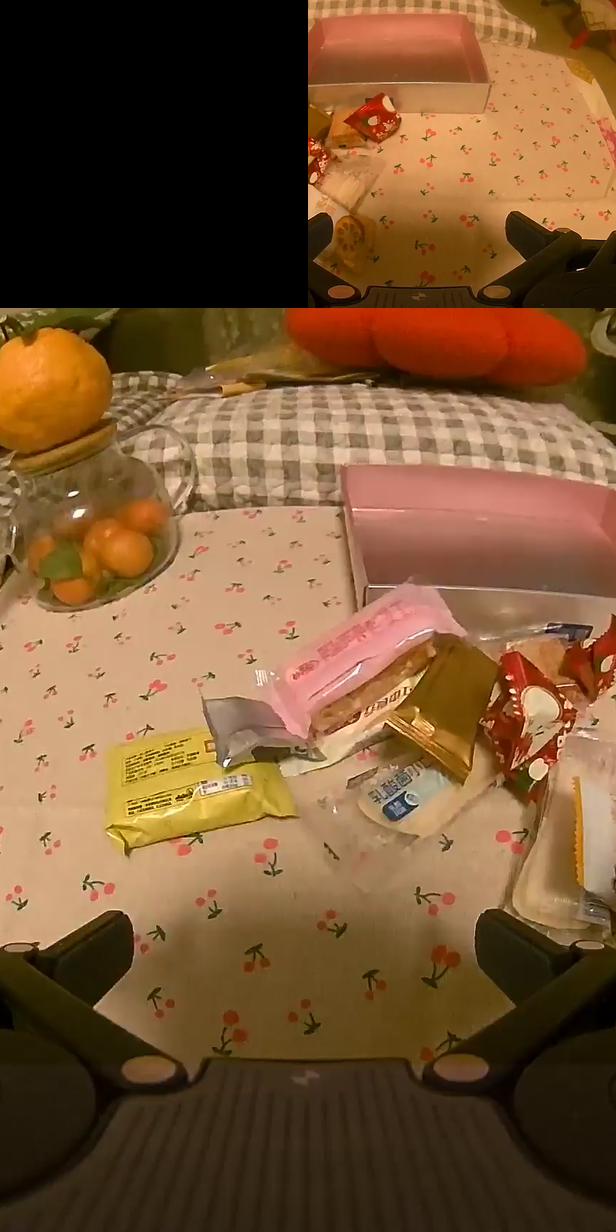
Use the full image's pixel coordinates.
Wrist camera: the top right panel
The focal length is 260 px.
Prompt: Please compare point (400, 67) and point (513, 200) and say which is nearer to the camera.
Response: point (513, 200)

Prompt: Work out how far the lotus-root snack pack at (351, 239) is from the camera's viewpoint. [cm] Roughly is fine. Number only.
Response: 19

Prompt: What's the camera depth reading for point (570, 244) in cm? Roughly is fine. Number only.
Response: 8

Prompt: What's the distance between point (563, 13) and the lotus-root snack pack at (351, 239) in cm? Roughly is fine. Number only.
Response: 179

Prompt: Please report the distance between the lens and point (614, 136). [cm] Roughly is fine. Number only.
Response: 33

